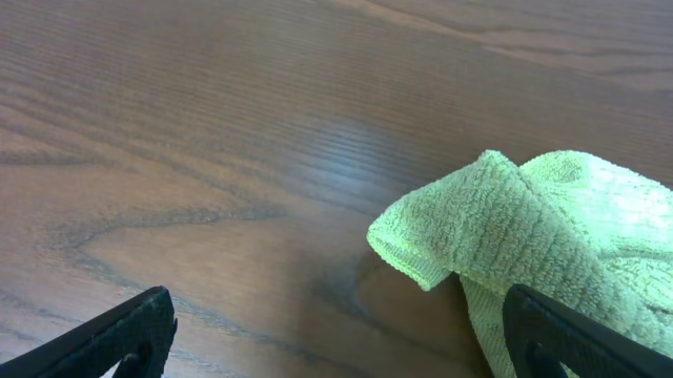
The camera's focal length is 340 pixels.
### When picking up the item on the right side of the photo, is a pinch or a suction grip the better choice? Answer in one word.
Pinch

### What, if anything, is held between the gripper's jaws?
Nothing; the jaws are open.

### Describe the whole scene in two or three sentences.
A crumpled light green cloth lies on the right side of a dark brown wooden surface with visible grain. Two black gripper fingers reach in from the bottom edge, spread apart. The rest of the surface is bare.

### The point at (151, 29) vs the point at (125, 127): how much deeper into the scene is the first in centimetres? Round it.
Around 4 centimeters deeper.

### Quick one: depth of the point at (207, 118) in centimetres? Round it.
Depth: 22 centimeters.

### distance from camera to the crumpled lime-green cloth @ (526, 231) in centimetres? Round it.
It's about 13 centimeters away.

